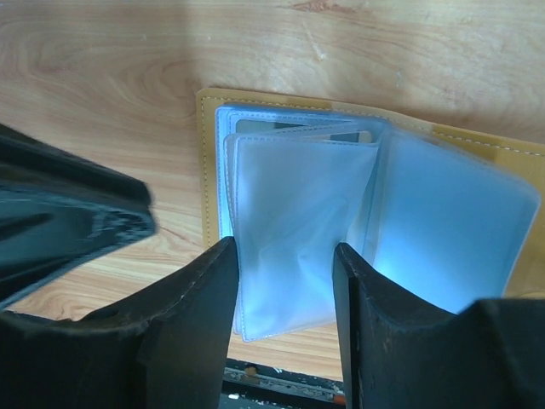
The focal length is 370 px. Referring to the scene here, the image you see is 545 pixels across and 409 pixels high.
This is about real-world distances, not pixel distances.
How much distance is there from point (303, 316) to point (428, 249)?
5.9cm

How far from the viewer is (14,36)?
18.0 cm

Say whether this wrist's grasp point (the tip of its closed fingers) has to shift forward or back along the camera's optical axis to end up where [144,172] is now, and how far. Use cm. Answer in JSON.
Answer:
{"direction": "forward", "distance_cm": 4.3}

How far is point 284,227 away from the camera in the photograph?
0.446 feet

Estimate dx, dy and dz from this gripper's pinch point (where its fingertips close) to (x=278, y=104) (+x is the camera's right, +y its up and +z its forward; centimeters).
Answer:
(-0.3, 6.0, 0.7)

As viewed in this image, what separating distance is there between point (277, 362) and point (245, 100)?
0.522 ft

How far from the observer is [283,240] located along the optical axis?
13.8 cm

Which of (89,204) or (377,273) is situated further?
(89,204)

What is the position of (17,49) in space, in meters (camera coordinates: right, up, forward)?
(-0.122, 0.074, 0.182)

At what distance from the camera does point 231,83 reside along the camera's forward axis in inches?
6.26

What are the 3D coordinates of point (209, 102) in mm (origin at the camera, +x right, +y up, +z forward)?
(-28, 45, 165)

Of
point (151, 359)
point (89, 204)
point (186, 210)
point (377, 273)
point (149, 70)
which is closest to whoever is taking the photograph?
point (151, 359)

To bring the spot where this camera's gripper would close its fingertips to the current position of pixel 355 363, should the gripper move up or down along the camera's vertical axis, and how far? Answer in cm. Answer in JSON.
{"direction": "down", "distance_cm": 2.0}

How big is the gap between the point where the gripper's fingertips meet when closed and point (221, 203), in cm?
4.9

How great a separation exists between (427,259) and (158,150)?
0.438 ft

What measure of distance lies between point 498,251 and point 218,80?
0.13m

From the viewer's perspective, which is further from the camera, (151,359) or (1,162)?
(1,162)

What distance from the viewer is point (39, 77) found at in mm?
186

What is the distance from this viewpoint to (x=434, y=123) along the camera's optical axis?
5.56 inches

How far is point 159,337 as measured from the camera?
0.215ft

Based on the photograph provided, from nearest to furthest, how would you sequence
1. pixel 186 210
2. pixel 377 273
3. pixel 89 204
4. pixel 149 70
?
pixel 377 273 < pixel 89 204 < pixel 149 70 < pixel 186 210

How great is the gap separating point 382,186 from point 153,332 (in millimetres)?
98

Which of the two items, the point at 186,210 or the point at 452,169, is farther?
the point at 186,210

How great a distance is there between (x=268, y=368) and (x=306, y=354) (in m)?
0.04

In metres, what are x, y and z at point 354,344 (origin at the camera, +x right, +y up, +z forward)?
(0.019, -0.033, 0.084)

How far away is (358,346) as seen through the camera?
0.07 metres

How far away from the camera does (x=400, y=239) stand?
13.6 centimetres
